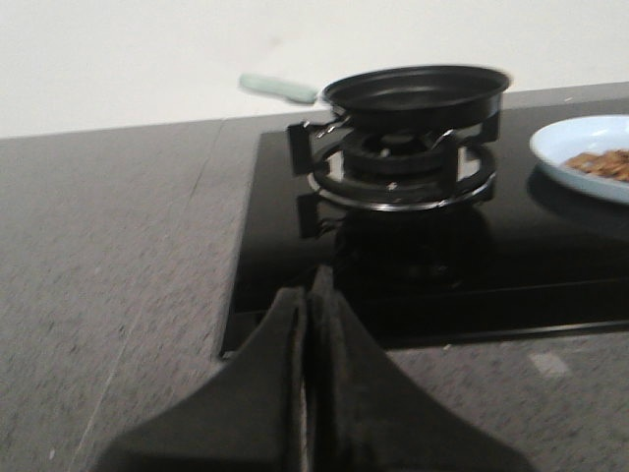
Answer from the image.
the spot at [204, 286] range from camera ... 339 mm.
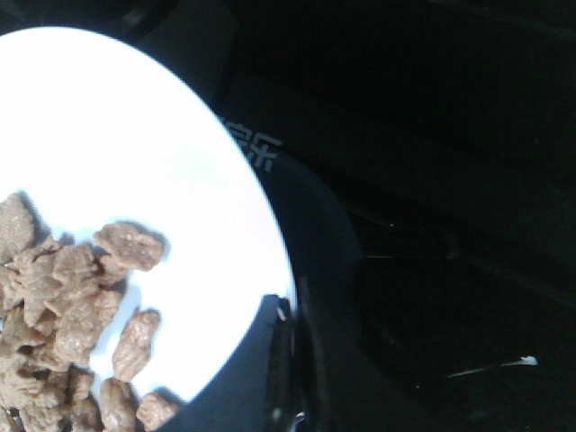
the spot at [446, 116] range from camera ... 183 mm.
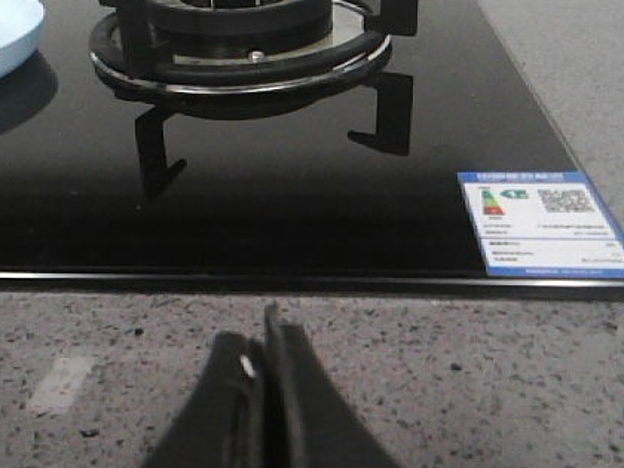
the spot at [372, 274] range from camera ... 238 mm.
